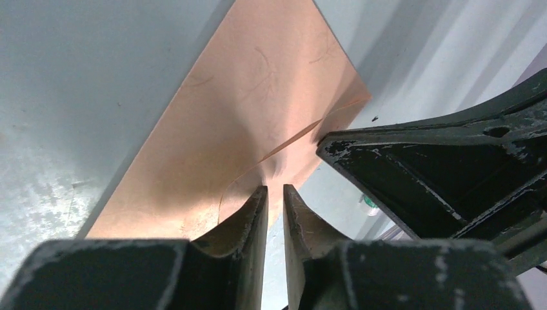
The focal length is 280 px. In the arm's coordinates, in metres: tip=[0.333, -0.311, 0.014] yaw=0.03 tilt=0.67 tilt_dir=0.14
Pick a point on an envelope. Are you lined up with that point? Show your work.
Envelope: pixel (245, 110)
Going straight down, the gripper lands at: (269, 187)
Error right in the picture: about -0.010 m
Error up in the picture: about 0.057 m
Picture right, in the arm's axes = (cos(yaw), sin(yaw)) = (cos(0.03), sin(0.03)) = (1.000, 0.030)
Picture up, in the arm's axes = (-sin(yaw), cos(yaw)) = (-0.030, 1.000)
Move = error right * picture right + error up * picture up = -0.010 * (1.000, 0.030) + 0.057 * (-0.030, 1.000) = (-0.012, 0.057) m
Target = tip + move = (0.333, -0.311) + (-0.012, 0.057) = (0.321, -0.254) m
Length of the move = sqrt((-0.012)^2 + 0.057^2) = 0.058 m
Lined up (within 0.02 m)? 0.058 >= 0.02, so no
